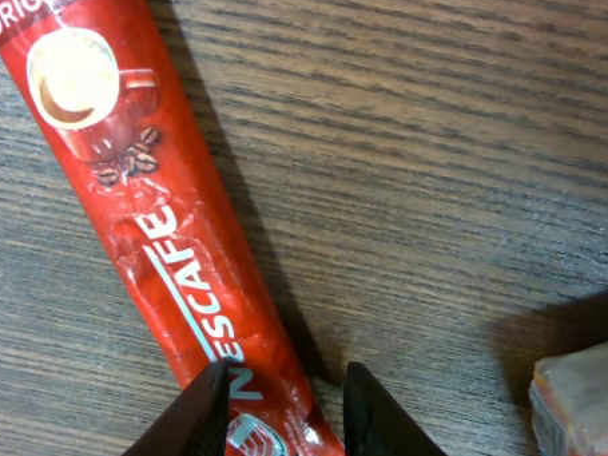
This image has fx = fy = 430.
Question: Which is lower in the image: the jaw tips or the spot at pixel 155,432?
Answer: the spot at pixel 155,432

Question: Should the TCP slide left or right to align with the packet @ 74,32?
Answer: left

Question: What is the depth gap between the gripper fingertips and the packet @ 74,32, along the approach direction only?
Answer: 0.9 centimeters

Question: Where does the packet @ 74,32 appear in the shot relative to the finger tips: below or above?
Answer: above

